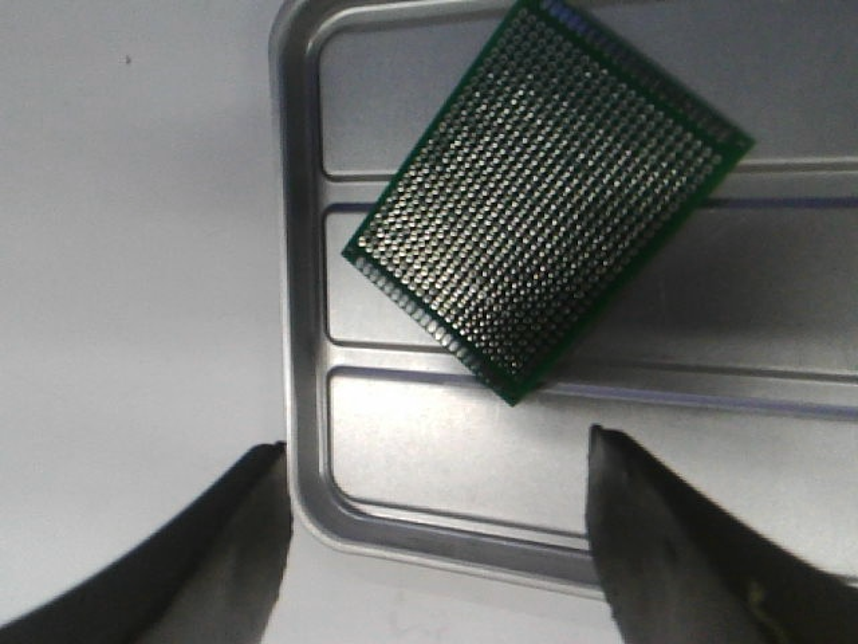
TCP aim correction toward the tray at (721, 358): right: 6.3 cm, up: 0.8 cm
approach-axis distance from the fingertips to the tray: 3.8 cm
